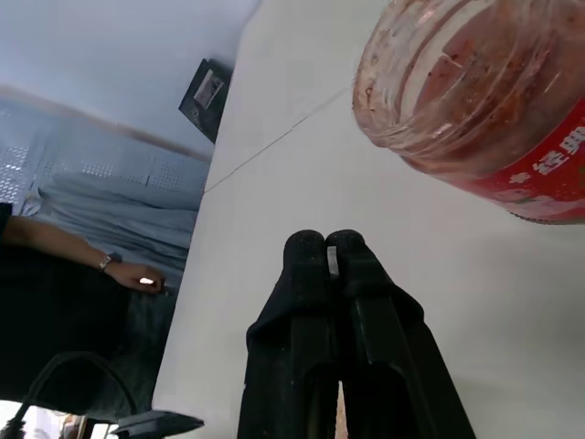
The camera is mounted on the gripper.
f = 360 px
Compute the depth of the spot at pixel (30, 261) in camera coordinates.
Answer: 0.867 m
What is the distance between the camera and the spot at pixel (242, 184)?
Answer: 0.502 m
Depth estimate for the spot at pixel (363, 80), please.
Answer: 0.120 m
At what distance from the camera does the spot at pixel (473, 60) appear?
Answer: 0.089 m
